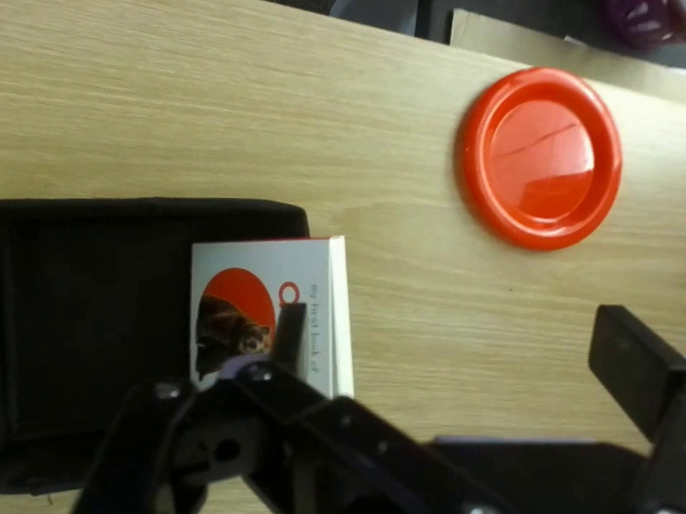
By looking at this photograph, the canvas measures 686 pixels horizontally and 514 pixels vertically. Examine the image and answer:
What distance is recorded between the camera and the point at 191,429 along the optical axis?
0.102 m

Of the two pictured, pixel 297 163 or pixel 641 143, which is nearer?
pixel 297 163

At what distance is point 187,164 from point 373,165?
0.402 feet

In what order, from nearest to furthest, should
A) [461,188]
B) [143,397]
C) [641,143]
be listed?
[143,397] → [461,188] → [641,143]

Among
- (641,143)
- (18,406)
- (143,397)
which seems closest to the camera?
(143,397)

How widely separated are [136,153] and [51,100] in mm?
53

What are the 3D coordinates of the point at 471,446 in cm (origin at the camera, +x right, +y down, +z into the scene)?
(2.4, 3.5, 9.6)

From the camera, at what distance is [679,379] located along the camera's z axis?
120 millimetres

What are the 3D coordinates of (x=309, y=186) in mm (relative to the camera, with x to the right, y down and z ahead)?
(-22, -47, 352)

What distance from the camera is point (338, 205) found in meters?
0.357

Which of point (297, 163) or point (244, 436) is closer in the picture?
point (244, 436)

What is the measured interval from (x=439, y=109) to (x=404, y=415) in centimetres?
22.2

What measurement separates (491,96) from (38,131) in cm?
29.4

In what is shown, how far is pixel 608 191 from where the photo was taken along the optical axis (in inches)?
15.78

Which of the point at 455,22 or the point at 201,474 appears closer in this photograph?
the point at 201,474

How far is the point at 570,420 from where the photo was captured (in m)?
0.418

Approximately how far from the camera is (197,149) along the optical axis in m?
0.332

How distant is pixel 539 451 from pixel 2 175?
322mm

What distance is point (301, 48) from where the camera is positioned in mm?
346

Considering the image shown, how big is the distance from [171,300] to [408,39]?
0.780 ft

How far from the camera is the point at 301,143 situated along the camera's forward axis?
1.143ft

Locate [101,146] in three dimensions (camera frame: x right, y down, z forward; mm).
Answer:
(-144, -66, 317)

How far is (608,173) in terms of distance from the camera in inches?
15.80
